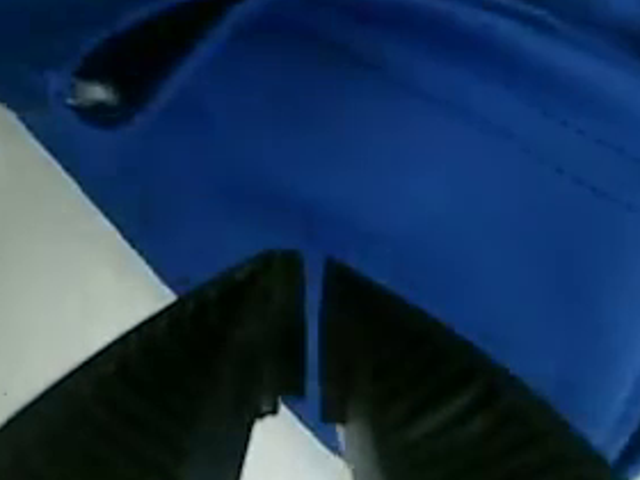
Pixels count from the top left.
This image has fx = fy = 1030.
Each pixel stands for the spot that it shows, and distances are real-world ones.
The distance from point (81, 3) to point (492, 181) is 0.06 meters.
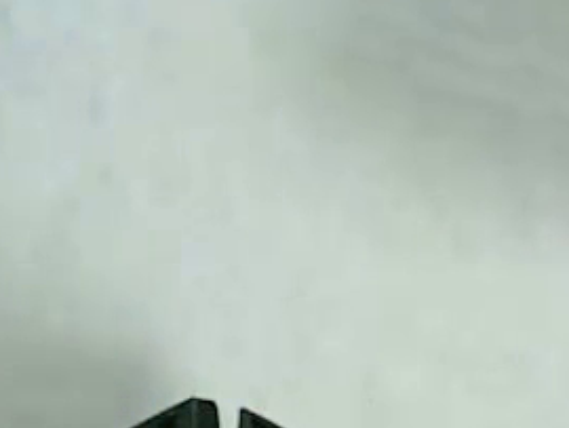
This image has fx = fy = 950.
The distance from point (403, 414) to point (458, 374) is 0.01 meters.
